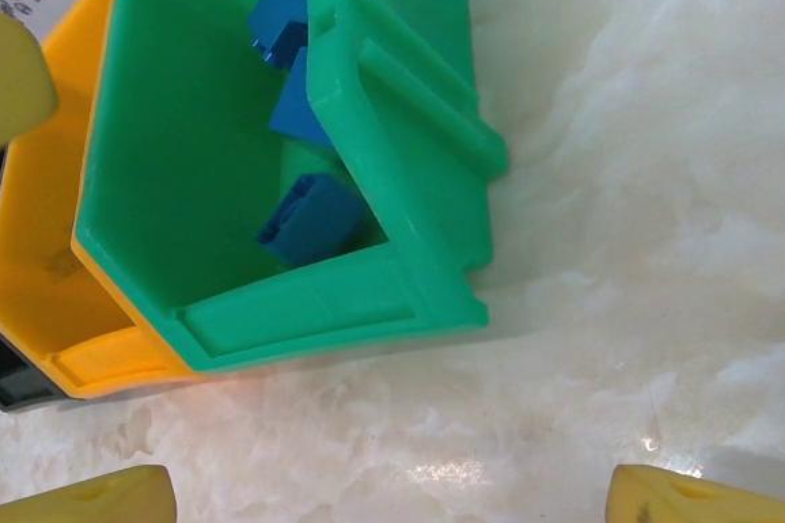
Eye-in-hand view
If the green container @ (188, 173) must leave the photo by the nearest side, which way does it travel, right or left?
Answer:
Left
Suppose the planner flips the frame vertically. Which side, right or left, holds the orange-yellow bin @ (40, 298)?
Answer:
Left
